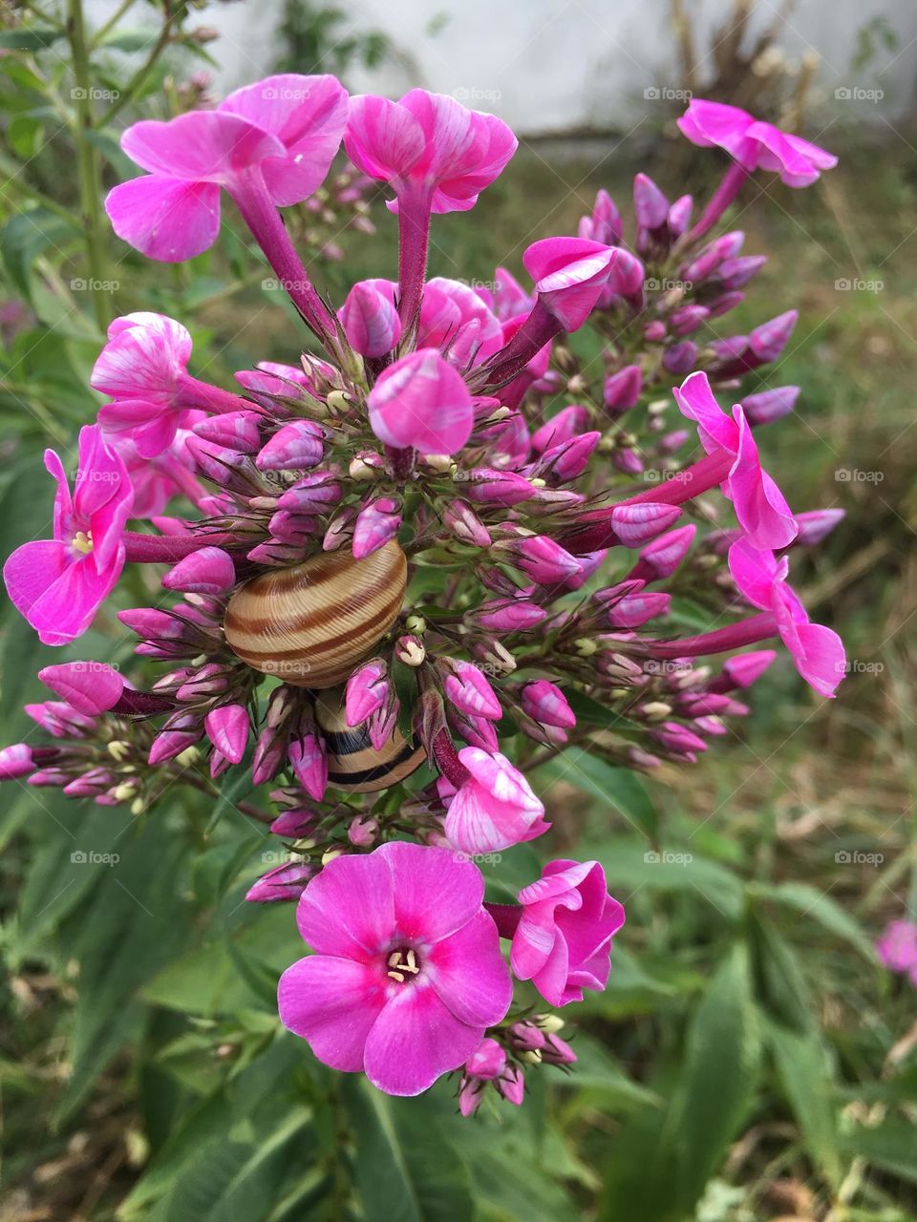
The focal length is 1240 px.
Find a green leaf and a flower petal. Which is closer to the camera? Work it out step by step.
Green leaf: pixel (715, 1078), depth ≈ 25.8 cm
Flower petal: pixel (415, 1042), depth ≈ 12.6 cm
Compare the depths: 12.6 < 25.8
Answer: flower petal
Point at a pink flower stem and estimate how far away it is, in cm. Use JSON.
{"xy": [282, 252], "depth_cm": 14.7}
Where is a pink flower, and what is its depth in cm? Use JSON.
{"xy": [395, 967], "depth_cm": 13.0}
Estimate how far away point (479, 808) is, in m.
0.13
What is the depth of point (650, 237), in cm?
19.8
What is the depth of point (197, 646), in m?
0.15
